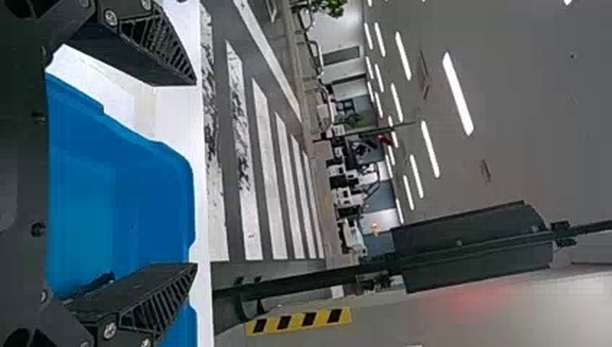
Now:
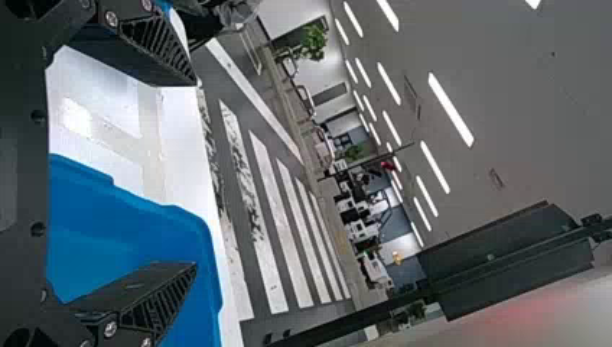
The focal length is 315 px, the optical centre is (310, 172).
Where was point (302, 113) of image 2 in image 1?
[310, 70]
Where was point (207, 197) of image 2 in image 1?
[196, 138]
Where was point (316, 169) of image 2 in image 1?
[313, 130]
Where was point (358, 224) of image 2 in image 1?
[345, 191]
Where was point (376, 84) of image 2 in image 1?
[390, 54]
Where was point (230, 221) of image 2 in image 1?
[219, 167]
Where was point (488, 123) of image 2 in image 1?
[491, 116]
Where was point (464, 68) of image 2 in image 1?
[481, 55]
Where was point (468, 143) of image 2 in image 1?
[467, 132]
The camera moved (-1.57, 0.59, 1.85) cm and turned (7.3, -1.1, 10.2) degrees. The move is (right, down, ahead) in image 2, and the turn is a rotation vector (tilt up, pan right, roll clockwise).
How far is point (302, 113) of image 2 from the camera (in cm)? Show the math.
Same point in image 1: (310, 70)
Lens distortion: small
Without the rotation = (310, 70) rotated by (-7.3, 1.1, -10.2) degrees = (302, 114)
Disparity in y = 114 - 113 = 1 px, too small to triangulate
Depth by eye ≈ 708.9 cm
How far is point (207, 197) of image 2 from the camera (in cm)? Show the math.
Same point in image 1: (196, 138)
Lens distortion: small
Without the rotation = (196, 138) rotated by (-7.3, 1.1, -10.2) degrees = (202, 198)
Disparity in x = 202 - 207 = -5 px, too small to triangulate
Depth by eye ≈ 63.3 cm
